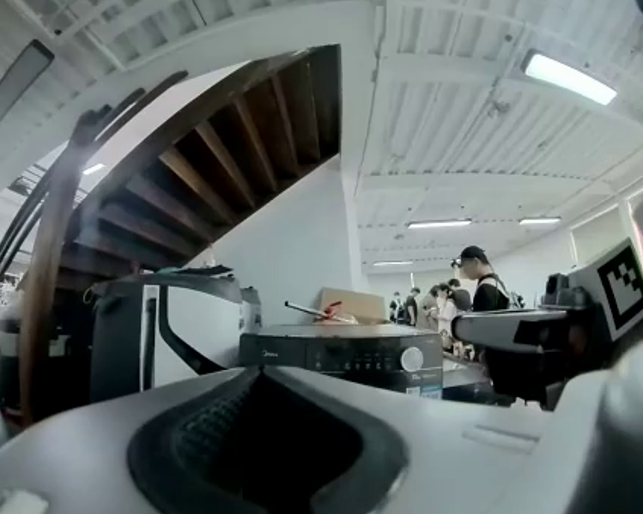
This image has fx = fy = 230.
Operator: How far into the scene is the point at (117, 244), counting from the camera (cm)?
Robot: 132
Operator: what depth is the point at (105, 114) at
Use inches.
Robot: 41
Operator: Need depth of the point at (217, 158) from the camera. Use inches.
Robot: 55
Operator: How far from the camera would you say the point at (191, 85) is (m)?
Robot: 1.14
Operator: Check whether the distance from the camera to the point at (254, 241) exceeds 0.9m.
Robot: Yep.
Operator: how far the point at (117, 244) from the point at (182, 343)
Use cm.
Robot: 126
